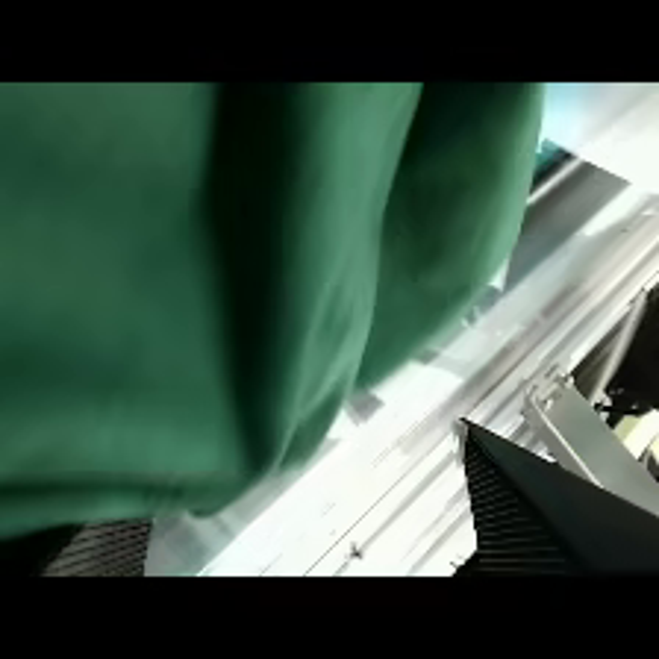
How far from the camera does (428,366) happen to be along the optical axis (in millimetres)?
289

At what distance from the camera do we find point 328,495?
291mm

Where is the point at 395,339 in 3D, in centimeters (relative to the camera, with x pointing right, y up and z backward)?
(3.2, 0.0, -25.2)

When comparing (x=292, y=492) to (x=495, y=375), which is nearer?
(x=292, y=492)

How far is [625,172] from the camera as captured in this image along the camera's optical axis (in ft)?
1.184

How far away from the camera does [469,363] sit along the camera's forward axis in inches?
12.97

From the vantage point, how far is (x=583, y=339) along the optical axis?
418 millimetres

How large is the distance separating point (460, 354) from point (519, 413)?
3.85 inches

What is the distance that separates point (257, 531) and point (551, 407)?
201 mm

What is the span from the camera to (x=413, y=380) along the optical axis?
0.287 m

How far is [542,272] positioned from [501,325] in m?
0.032

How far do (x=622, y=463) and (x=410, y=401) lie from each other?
14.3 cm

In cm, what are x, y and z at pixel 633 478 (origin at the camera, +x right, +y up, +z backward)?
(16.8, -7.0, -36.2)

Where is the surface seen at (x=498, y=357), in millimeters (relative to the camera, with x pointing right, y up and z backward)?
(98, -9, -362)

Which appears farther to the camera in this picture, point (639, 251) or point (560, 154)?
point (639, 251)

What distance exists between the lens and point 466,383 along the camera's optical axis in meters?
0.344

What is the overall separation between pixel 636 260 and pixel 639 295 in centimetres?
2.2

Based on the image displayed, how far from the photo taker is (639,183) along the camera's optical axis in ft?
1.225

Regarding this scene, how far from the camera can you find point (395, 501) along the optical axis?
36.2cm

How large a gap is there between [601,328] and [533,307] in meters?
0.094
